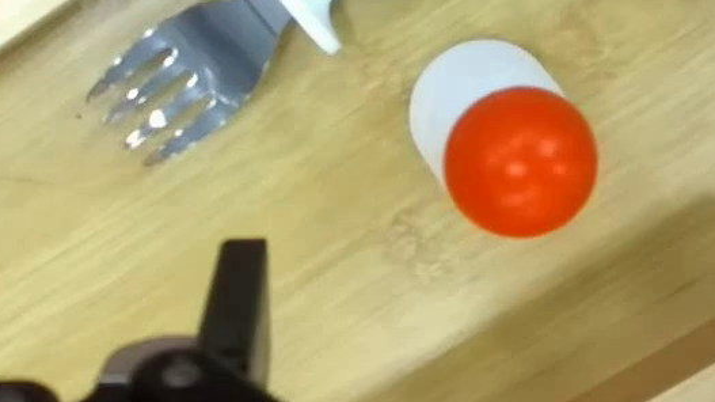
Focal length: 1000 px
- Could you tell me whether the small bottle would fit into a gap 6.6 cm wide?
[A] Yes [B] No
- A
